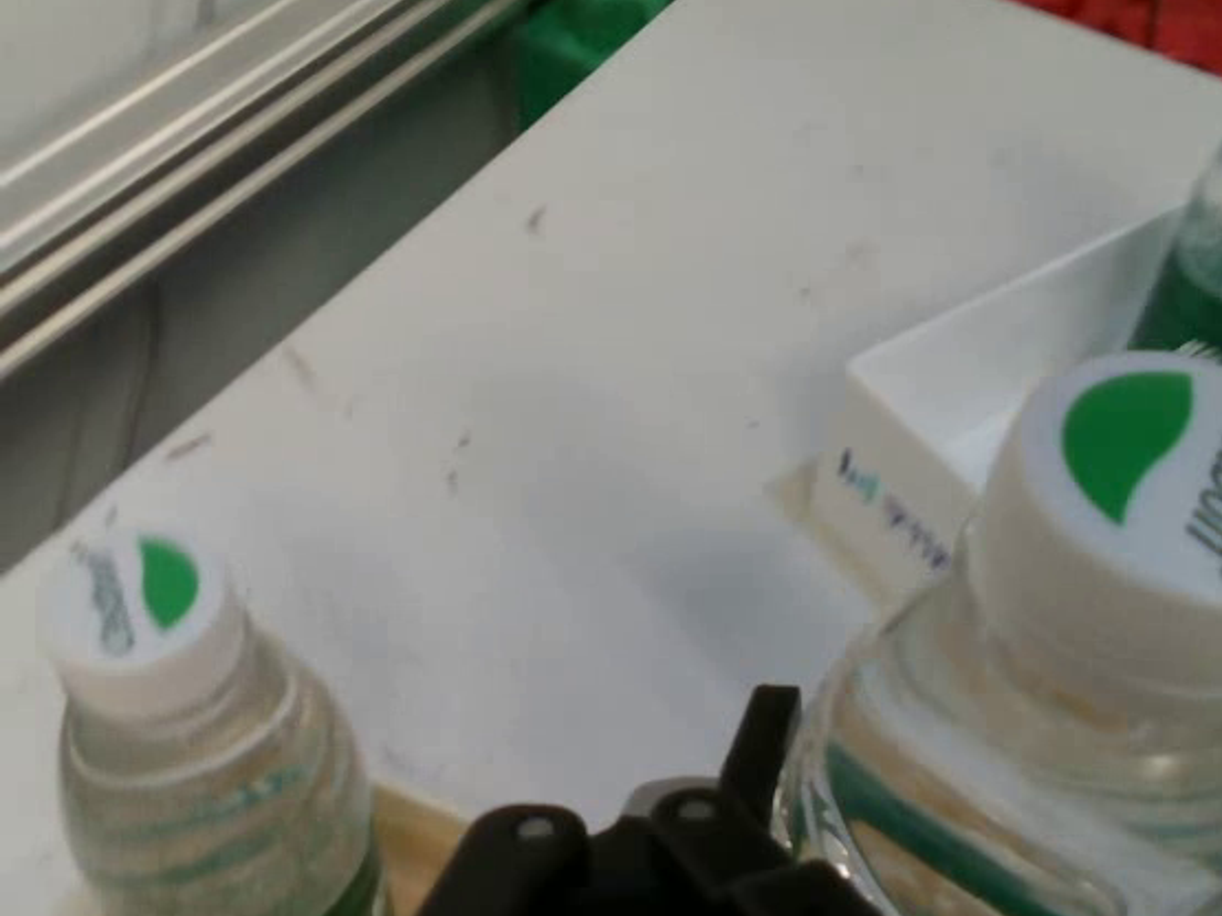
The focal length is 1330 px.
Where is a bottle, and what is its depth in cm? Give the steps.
Location: (216, 793)
Endpoints: (65, 813), (358, 762)
Size in the image = sqrt((358 - 65)^2 + (813 - 762)^2) = 297 px
True size ≈ 5.9 cm
Distance from the camera = focal length * true size / size in the image = 1330 * 5.9 / 297 = 26.4 cm
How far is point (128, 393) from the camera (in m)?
0.65
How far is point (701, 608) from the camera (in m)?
0.47
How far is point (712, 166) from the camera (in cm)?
64.2
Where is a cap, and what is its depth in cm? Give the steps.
Location: (139, 611)
Endpoints: (99, 539), (182, 707)
Size in the image = sqrt((182 - 99)^2 + (707 - 539)^2) = 187 px
True size ≈ 3.6 cm
Distance from the camera = focal length * true size / size in the image = 1330 * 3.6 / 187 = 25.6 cm
